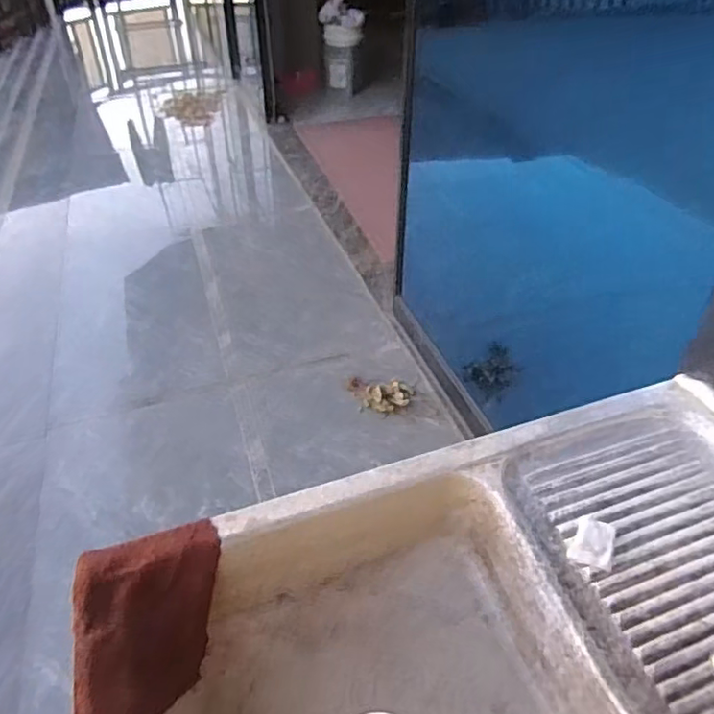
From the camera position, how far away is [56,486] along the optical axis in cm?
156.7

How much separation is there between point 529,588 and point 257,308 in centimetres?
165.7

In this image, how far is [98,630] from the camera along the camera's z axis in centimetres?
58.1

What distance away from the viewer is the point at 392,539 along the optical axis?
2.636ft

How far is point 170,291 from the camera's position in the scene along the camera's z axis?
2.242 metres

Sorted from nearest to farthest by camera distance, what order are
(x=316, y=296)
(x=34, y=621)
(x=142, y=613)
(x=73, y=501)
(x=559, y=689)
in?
(x=142, y=613) → (x=559, y=689) → (x=34, y=621) → (x=73, y=501) → (x=316, y=296)

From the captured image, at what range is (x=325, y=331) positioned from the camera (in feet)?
6.824

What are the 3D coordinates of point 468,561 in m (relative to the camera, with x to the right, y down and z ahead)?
(0.153, 0.281, 0.791)

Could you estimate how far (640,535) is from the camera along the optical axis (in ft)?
2.280

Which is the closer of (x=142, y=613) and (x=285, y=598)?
(x=142, y=613)

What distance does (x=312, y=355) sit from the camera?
198.6 centimetres

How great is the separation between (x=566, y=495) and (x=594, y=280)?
4.827ft

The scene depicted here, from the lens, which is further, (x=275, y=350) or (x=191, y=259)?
(x=191, y=259)

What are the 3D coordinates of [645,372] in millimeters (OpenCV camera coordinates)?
(935, 51, 1873)

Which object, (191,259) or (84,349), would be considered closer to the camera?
(84,349)

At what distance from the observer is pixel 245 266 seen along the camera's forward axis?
2383 mm

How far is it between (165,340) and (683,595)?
1.746 meters

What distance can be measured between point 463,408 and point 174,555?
1243 millimetres

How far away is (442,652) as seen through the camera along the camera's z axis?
2.420ft

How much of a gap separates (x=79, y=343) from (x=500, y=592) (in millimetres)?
1690

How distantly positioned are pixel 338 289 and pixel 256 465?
863mm

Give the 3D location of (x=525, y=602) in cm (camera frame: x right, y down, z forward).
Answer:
(20.6, 30.0, 70.6)

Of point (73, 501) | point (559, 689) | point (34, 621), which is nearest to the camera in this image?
point (559, 689)
